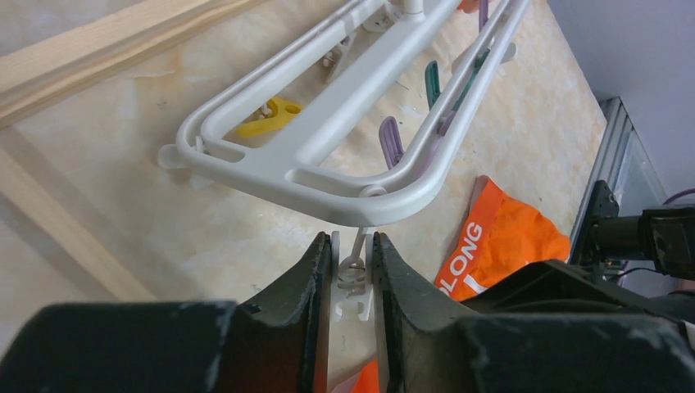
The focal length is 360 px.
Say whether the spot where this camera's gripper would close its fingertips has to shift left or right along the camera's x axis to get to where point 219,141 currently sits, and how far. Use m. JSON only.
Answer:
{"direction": "left", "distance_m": 0.066}

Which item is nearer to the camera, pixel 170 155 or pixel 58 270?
pixel 58 270

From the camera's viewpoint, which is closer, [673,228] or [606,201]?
[673,228]

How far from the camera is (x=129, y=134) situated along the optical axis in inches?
8.19

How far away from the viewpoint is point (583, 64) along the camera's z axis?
65.4cm

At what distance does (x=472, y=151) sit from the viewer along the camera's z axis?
392mm

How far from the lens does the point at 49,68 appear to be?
158mm

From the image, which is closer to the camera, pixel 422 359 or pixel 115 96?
pixel 422 359

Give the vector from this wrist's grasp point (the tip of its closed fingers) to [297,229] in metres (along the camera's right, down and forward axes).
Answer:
(-0.041, 0.005, 0.113)

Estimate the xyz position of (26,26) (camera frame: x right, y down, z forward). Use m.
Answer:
(-0.174, -0.091, 0.188)

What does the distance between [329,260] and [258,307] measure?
0.057 meters

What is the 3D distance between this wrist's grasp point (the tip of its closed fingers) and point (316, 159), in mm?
44

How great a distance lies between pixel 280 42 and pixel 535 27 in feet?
1.391

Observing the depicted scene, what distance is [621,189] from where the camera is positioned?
612 mm

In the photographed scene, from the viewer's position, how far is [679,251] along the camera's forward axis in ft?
1.352

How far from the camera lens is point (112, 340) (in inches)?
1.26

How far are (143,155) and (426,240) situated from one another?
24.1 cm

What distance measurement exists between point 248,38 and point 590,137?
0.567 metres

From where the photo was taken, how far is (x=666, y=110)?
2.098ft

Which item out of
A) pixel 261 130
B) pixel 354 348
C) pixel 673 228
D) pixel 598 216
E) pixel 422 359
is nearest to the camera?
pixel 422 359

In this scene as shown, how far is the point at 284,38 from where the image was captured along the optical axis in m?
0.276

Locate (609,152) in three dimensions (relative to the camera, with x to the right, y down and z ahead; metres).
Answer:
(0.443, -0.076, 0.607)

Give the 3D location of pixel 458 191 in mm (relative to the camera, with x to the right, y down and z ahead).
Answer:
(110, -6, 371)

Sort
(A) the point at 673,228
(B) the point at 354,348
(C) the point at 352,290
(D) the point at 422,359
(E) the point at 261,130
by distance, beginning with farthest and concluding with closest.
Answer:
(A) the point at 673,228
(B) the point at 354,348
(E) the point at 261,130
(C) the point at 352,290
(D) the point at 422,359

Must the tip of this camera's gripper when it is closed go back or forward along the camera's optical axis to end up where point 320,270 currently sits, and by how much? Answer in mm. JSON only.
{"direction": "back", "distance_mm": 44}

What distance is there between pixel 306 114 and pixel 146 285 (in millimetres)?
136

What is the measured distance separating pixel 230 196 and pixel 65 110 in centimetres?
10.0
